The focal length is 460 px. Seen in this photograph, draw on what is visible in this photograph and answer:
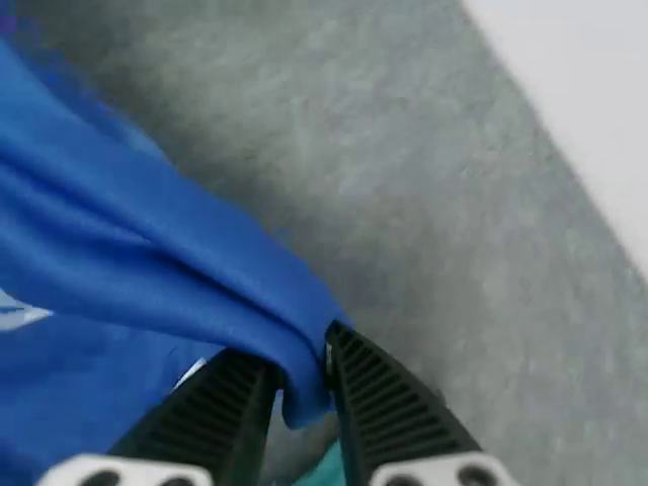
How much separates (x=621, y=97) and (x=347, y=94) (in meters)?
0.200

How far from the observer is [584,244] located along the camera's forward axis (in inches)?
16.16

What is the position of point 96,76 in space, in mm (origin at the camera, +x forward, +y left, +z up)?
(235, 122, 86)

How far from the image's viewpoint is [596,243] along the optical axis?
418 mm

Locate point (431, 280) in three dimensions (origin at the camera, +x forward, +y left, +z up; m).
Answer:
(0.332, -0.071, -0.027)

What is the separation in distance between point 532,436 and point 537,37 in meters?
0.315

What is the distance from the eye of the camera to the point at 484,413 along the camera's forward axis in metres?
0.356

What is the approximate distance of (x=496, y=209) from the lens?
0.361 metres

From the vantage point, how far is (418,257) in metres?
0.327

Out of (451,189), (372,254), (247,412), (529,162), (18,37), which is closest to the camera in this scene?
(247,412)

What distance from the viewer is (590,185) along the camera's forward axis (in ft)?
1.312

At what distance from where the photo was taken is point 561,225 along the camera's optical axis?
0.396m

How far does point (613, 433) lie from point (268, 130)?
41.9 centimetres

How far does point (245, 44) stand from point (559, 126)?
0.262m

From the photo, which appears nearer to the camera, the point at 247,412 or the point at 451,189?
the point at 247,412

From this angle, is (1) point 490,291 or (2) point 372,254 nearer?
(2) point 372,254

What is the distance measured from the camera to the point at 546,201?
387 mm

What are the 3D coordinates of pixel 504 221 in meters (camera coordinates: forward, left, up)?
(0.365, -0.136, 0.018)

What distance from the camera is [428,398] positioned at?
0.307 ft

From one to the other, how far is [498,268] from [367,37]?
0.654 feet

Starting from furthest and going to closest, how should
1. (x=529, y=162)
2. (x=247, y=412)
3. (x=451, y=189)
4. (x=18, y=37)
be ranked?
1. (x=529, y=162)
2. (x=451, y=189)
3. (x=18, y=37)
4. (x=247, y=412)

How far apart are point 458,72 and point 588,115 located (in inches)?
4.32

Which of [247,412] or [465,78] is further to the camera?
[465,78]
